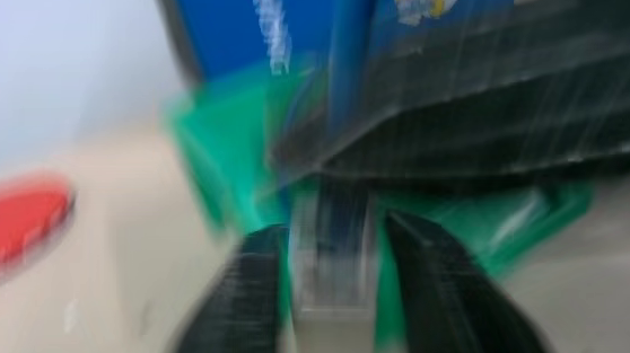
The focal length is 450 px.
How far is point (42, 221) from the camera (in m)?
0.329
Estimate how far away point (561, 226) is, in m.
0.181
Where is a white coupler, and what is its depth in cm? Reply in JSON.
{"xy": [327, 258], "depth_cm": 8.8}
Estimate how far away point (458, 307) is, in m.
0.063
